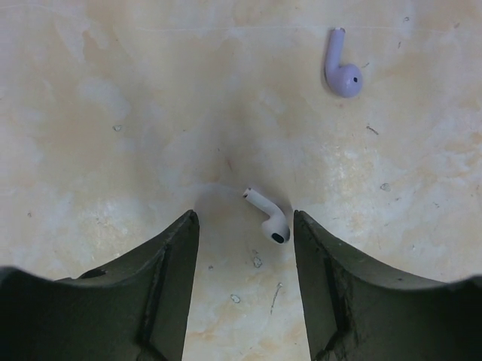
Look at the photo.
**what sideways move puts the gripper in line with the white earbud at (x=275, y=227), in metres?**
0.014 metres right.

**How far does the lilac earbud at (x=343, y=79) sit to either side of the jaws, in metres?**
0.046 metres right.

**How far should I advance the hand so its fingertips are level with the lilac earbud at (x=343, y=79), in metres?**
Around 0.045 metres.

